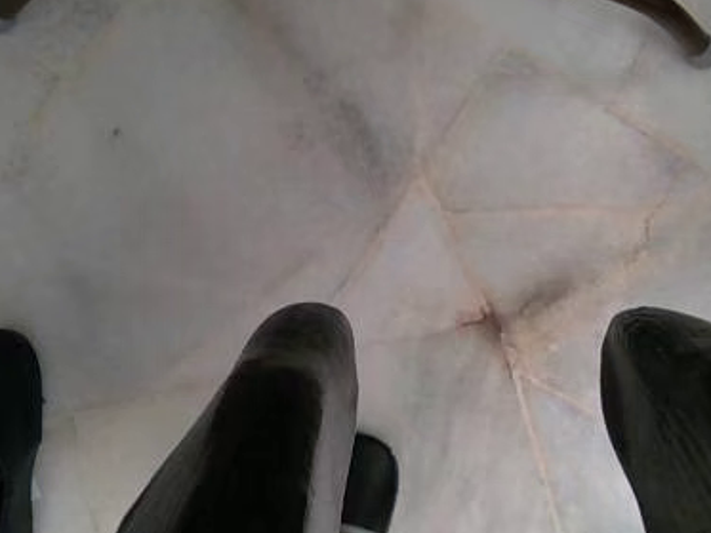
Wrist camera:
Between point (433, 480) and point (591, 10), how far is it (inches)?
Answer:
approx. 17.3 in
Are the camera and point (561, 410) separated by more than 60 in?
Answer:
no
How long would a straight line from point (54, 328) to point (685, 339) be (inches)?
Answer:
approx. 25.3 in
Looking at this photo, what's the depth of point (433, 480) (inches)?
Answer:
approx. 24.8 in
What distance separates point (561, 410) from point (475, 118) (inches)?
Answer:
approx. 10.3 in
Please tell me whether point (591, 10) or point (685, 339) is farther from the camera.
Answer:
point (591, 10)
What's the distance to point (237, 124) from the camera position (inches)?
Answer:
approx. 26.5 in
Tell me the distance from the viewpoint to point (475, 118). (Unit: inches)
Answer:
approx. 26.6 in
